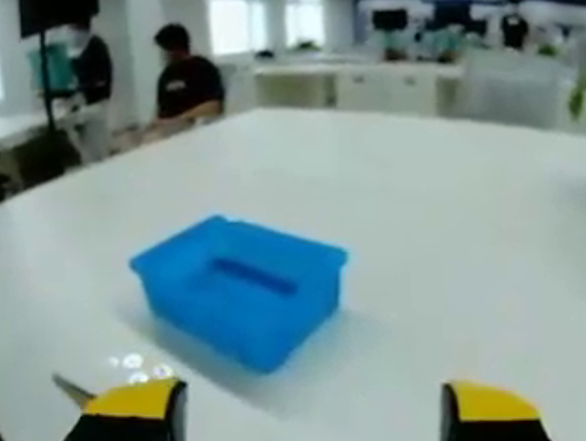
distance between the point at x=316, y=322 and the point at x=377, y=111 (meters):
2.633
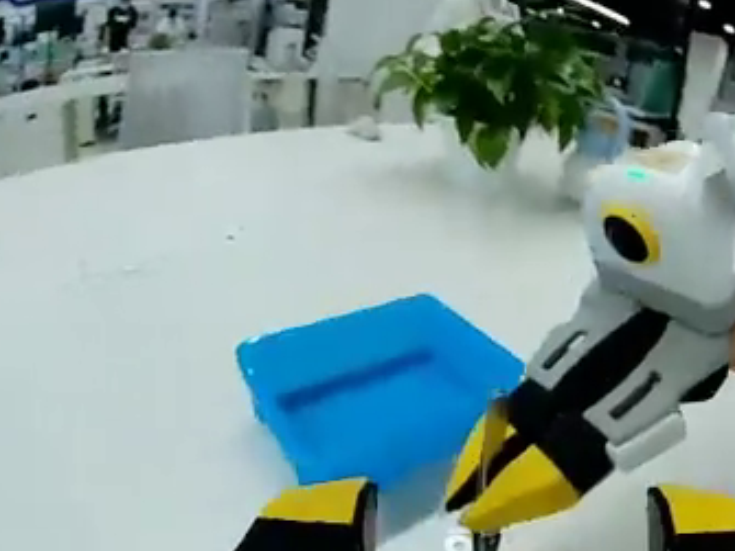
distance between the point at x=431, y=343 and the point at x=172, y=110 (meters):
1.410
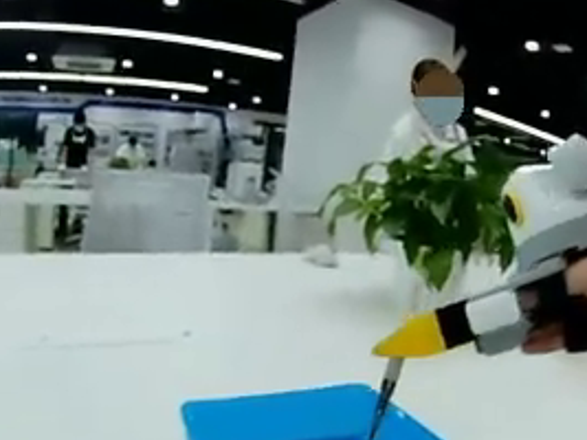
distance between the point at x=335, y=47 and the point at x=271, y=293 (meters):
3.000
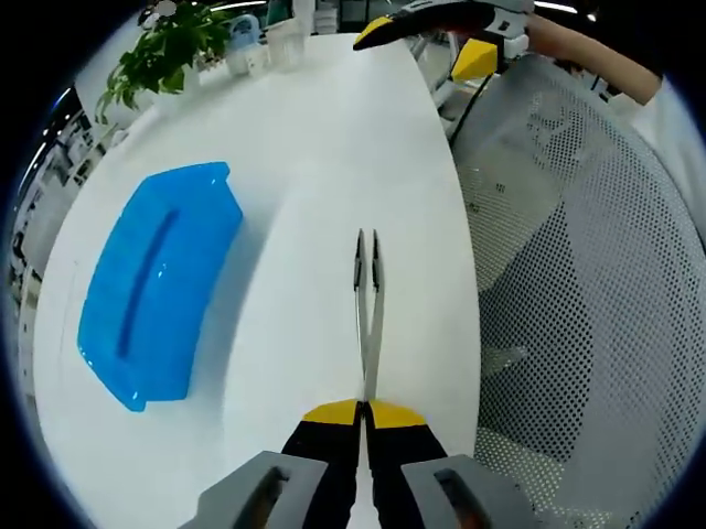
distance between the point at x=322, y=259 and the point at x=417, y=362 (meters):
0.091
